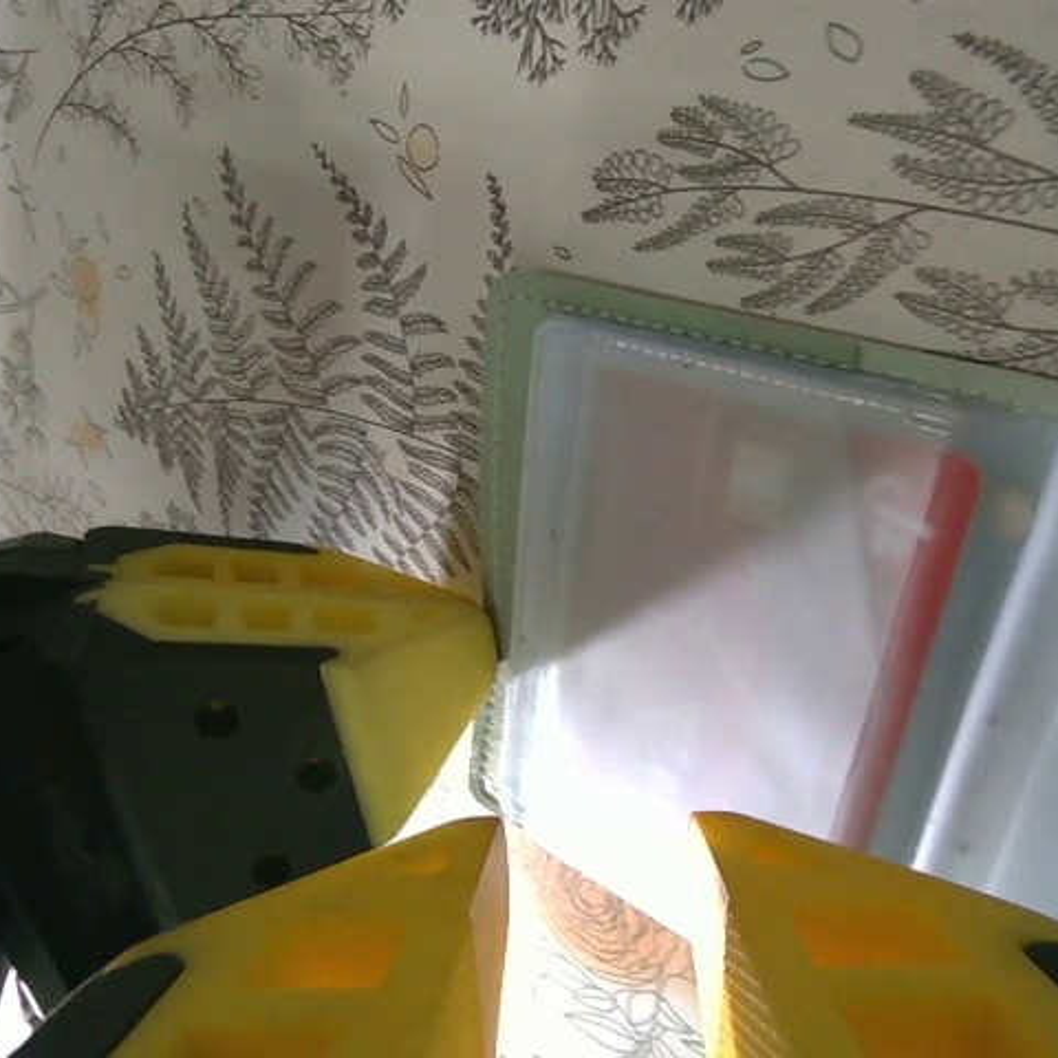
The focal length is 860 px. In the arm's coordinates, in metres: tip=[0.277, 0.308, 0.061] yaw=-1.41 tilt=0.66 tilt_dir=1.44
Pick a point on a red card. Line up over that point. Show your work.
Red card: at (913, 640)
Going straight down, the gripper lands at: (760, 713)
Offset right in the picture ≈ 0.020 m
Offset up in the picture ≈ 0.016 m
Picture right, in the arm's axes = (cos(yaw), sin(yaw)) = (cos(-1.41), sin(-1.41)) = (0.160, -0.987)
Picture up, in the arm's axes = (-sin(yaw), cos(yaw)) = (0.987, 0.160)
Move = offset right × picture right + offset up × picture up = 0.020 × (0.160, -0.987) + 0.016 × (0.987, 0.160) = (0.019, -0.017) m
Goal = tip + move = (0.277, 0.308) + (0.019, -0.017) = (0.296, 0.291) m
Length of the move = √(0.019² + (-0.017)²) = 0.025 m
Already lined up (within 0.02 m)? 0.025 ≥ 0.02, so no
